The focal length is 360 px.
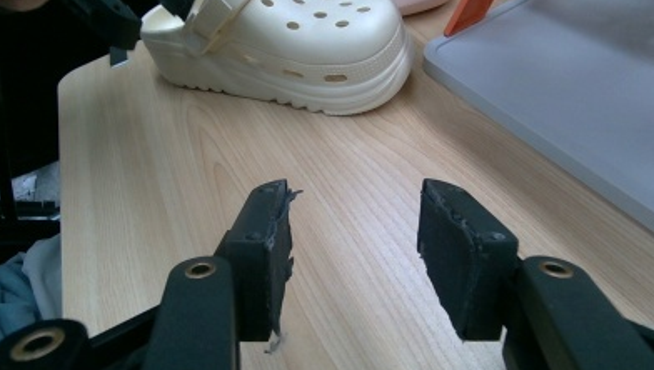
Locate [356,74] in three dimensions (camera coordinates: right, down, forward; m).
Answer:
(0.021, -0.078, 0.255)

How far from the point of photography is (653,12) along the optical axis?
28.0cm

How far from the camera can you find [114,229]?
262 millimetres

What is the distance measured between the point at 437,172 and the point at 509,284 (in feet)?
0.56

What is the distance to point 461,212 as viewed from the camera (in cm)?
8.3

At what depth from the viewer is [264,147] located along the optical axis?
0.927ft

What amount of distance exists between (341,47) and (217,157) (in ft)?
0.41

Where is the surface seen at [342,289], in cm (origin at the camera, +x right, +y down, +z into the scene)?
(0.9, 5.8, 20.2)

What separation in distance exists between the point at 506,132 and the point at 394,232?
108 mm

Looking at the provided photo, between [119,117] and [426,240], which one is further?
[119,117]

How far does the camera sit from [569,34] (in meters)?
0.28

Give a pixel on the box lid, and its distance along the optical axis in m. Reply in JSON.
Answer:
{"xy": [574, 82], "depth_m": 0.250}

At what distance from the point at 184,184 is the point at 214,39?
114mm

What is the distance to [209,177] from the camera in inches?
10.81

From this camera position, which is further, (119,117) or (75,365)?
(119,117)

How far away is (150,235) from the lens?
0.25 m

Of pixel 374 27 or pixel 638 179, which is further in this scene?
pixel 374 27

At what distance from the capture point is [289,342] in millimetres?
190
